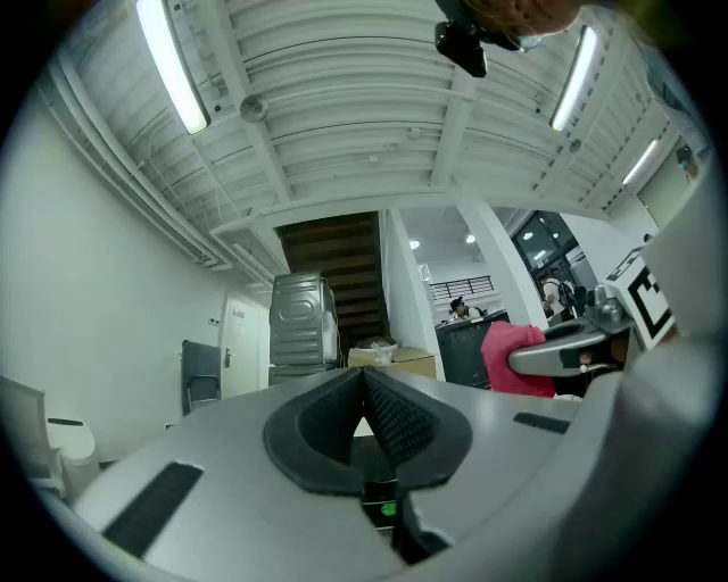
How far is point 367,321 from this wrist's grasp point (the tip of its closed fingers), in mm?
2968

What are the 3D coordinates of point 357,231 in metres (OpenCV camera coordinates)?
(-0.044, -0.711, 2.164)

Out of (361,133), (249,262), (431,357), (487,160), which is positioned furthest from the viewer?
(249,262)

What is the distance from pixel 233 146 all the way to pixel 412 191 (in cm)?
182.0

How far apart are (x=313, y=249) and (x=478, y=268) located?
3.747 metres

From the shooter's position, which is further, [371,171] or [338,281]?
[338,281]

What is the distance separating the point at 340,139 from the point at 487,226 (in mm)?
1620

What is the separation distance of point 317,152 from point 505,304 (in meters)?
2.255

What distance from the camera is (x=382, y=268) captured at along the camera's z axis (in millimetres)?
2462

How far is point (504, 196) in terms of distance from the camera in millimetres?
1633

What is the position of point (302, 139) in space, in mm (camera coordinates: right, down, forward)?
(-535, -1332, 1224)

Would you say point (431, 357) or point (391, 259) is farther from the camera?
point (391, 259)

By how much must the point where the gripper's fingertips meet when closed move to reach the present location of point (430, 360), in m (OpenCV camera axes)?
(0.422, 0.413, 0.860)

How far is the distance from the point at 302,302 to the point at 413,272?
40.68 inches

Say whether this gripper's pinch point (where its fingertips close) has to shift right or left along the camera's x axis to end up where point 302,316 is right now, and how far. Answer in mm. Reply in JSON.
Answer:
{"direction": "left", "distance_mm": 519}

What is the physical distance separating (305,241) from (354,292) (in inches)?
42.07

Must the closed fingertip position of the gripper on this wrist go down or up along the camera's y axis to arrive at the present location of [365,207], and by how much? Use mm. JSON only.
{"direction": "up", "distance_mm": 921}

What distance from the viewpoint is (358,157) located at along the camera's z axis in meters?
1.475

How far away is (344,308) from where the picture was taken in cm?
284.7

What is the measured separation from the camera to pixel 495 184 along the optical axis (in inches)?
69.58

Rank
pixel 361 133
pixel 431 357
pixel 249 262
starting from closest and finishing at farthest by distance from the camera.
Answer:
pixel 431 357
pixel 361 133
pixel 249 262

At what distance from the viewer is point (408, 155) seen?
1493mm

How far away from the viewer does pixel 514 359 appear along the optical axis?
13.5cm

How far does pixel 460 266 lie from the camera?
12.177ft

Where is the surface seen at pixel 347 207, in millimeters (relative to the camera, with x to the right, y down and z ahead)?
(-148, -856, 1765)

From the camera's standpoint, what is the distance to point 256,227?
1787mm

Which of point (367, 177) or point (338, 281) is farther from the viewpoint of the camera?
point (338, 281)
